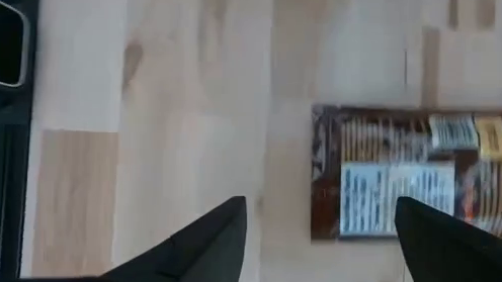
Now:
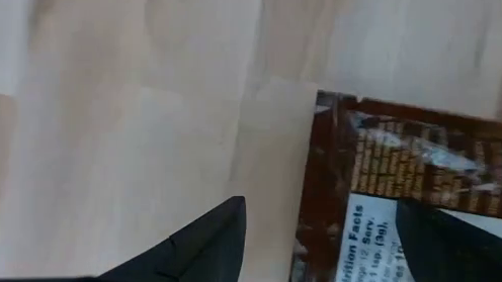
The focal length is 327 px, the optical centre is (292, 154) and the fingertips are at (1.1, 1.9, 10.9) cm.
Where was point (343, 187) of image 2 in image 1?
[336, 161]
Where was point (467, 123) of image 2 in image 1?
[403, 113]
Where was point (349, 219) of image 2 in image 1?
[343, 179]
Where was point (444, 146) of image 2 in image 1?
[392, 127]
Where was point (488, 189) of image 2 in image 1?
[420, 149]
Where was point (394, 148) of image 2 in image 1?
[363, 132]
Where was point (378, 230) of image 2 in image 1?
[361, 184]
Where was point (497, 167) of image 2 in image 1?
[424, 136]
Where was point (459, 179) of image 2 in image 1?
[403, 146]
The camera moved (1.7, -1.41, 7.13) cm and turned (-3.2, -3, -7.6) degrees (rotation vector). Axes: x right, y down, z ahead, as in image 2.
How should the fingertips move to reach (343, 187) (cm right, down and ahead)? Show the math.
Match in image 1: (336, 161)
Lens distortion: small
Without the rotation = (336, 161) rotated by (3.2, 3, 7.6) degrees = (353, 150)
Parallax in y = 150 − 187 = -37 px
Pixels from centre = 150 − 154 = -4 px
Depth = (focal length × move down − pixels from centre × move ahead) / parallax = (327 × (-1.41) − (-4) × 7.13) / (-37) = (-461.07 − (-28.52)) / (-37) = -432.55 / (-37) = 11.7 cm
Right of the camera = (x − centre x) × depth / focal length = (343 − 292) × 11.7 / 327 = 1.8 cm
Down from the camera = (y − centre y) × depth / focal length = (187 − 154) × 11.7 / 327 = 1.2 cm
From the fingertips = (right, down, depth) − fingertips = (1.8, 1.2, 11.7) − (1.1, 1.9, 10.9) = (0.7, -0.7, 0.8) cm
If I closed now, would that point be between the fingertips? maybe
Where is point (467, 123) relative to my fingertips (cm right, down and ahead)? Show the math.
Match in image 1: (403, 113)
Lens distortion: small
Without the rotation = (403, 113) rotated by (3.2, 3, 7.6) degrees = (429, 110)
Parallax in x = 429 − 467 = -38 px
Pixels from centre = 429 − 292 = 137 px
Depth = (focal length × move right − pixels from centre × move ahead) / parallax = (327 × 1.7 − 137 × 7.13) / (-38) = (555.9 − 976.81) / (-38) = -420.91 / (-38) = 11.1 cm
Right of the camera = (x − centre x) × depth / focal length = (467 − 292) × 11.1 / 327 = 5.9 cm
Down from the camera = (y − centre y) × depth / focal length = (123 − 154) × 11.1 / 327 = -1.1 cm
From the fingertips = (right, down, depth) − fingertips = (5.9, -1.1, 11.1) − (1.1, 1.9, 10.9) = (4.8, -3.0, 0.2) cm
If I closed now, would that point be between the fingertips? no
